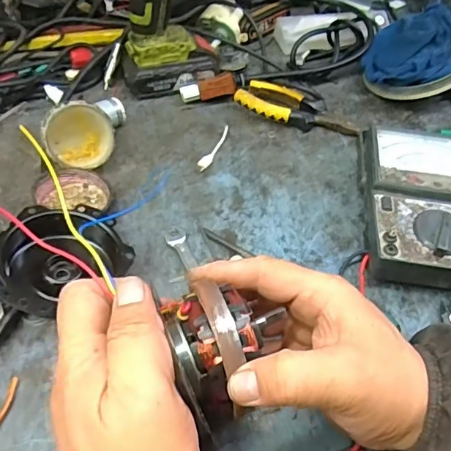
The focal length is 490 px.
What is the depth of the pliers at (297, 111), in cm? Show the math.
Edges: (237, 89), (361, 132)
True size across the line of sight ≈ 14.5 cm
Size in pixels = sqrt((361 - 237)^2 + (132 - 89)^2) = 131 px
Depth = focal length * true size / size in pixels = 490 * 14.5 / 131 = 54.2 cm
